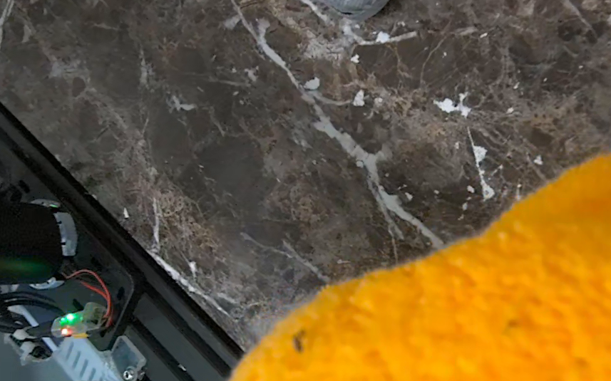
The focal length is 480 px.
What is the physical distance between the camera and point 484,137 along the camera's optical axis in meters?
0.28

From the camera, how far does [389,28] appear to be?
0.33 meters

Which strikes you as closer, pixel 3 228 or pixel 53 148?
pixel 3 228

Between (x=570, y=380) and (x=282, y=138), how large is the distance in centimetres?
32.7

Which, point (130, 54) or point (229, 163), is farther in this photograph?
point (130, 54)

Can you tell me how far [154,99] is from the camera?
45.4 cm

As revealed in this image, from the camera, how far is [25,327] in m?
0.48

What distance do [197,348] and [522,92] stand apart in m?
0.30

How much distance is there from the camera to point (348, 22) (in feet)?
1.15

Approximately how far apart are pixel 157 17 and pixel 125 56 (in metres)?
0.04

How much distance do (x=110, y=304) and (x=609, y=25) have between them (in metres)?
0.40

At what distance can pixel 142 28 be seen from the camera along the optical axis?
1.539 feet

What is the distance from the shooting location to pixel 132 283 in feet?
1.42

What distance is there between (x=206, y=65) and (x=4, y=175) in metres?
0.24

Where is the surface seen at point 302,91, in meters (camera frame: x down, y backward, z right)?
(-0.062, -0.367, 0.003)

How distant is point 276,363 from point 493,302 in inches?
1.36

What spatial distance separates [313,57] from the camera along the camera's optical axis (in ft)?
1.20

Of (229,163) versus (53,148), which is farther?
(53,148)

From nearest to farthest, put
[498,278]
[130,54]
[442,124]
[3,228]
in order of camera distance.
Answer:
[498,278]
[442,124]
[3,228]
[130,54]

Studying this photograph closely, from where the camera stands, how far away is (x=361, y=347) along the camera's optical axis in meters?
0.07

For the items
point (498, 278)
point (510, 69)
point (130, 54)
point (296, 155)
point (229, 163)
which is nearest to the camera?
point (498, 278)

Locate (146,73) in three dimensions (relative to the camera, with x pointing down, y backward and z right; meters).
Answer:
(-0.082, -0.461, -0.116)

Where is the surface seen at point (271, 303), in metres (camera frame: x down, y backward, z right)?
(0.077, -0.363, -0.022)
